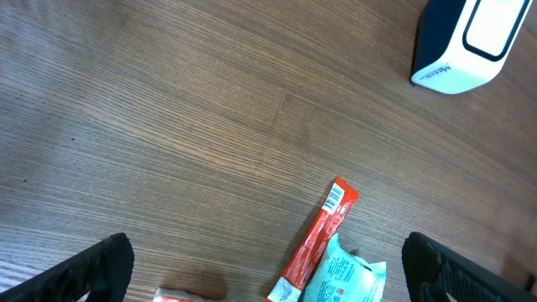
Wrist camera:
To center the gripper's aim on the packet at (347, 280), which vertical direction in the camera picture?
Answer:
down
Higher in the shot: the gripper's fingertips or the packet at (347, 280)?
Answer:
the gripper's fingertips
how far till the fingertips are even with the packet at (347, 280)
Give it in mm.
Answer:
116 millimetres
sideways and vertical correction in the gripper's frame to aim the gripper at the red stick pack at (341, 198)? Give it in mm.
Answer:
right 83 millimetres and down 110 millimetres
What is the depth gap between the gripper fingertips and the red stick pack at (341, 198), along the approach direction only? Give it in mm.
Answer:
182 millimetres
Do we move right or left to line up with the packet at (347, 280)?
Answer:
right
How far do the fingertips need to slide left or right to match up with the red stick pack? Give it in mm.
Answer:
right 83 millimetres
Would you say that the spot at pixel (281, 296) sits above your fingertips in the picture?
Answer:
no
